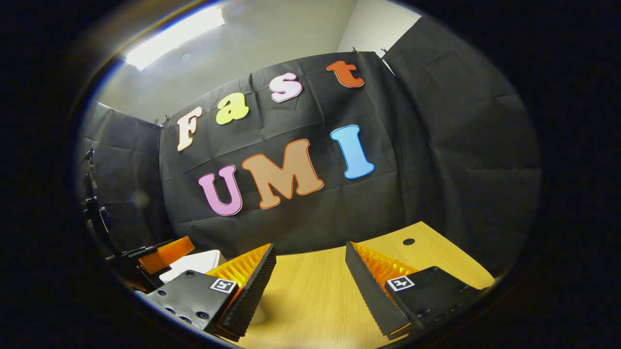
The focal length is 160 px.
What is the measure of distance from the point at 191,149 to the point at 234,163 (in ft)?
1.110

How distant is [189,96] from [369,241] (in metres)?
1.698

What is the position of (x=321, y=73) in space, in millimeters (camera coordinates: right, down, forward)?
(95, -816, 747)

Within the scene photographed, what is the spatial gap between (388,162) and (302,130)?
51.5cm

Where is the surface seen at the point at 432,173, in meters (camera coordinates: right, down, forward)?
(0.858, -0.120, 0.832)

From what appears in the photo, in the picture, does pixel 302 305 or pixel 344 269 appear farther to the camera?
pixel 344 269

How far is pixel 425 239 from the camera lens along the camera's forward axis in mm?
556

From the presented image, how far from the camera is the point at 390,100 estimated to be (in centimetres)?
77.4

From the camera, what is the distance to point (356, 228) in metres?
0.830

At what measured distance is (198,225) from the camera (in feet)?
2.503

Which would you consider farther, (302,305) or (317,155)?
(317,155)

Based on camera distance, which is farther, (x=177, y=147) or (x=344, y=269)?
(x=177, y=147)

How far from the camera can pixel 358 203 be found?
820 mm

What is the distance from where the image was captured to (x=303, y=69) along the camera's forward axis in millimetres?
742

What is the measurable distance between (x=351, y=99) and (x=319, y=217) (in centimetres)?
79.7

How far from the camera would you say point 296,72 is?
744mm

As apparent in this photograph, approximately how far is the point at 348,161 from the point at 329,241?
50.2cm

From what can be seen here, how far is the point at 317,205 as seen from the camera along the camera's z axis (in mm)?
828

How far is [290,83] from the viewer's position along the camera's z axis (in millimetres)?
757

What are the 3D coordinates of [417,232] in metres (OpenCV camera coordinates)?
(0.575, 0.256, 0.650)

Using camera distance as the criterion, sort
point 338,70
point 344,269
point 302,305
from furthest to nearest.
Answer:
point 338,70 > point 344,269 > point 302,305

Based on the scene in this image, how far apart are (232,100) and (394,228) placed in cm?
134.1

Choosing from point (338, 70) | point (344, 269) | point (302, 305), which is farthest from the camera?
point (338, 70)
